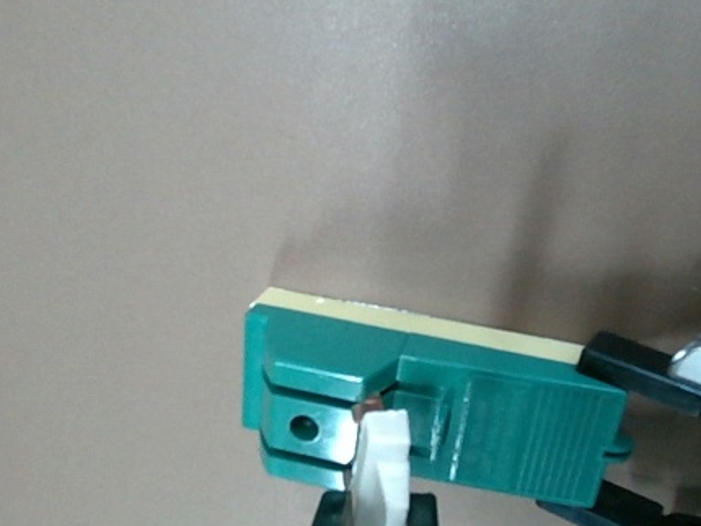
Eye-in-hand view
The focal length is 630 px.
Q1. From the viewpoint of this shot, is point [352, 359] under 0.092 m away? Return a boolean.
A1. False

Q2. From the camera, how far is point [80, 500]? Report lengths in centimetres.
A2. 26.3 cm

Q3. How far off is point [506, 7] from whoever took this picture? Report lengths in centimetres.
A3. 17.6 cm

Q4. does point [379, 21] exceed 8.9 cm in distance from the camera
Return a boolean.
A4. True

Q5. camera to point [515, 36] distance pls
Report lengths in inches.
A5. 7.0 in

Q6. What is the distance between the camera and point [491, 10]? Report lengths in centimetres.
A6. 17.7 cm

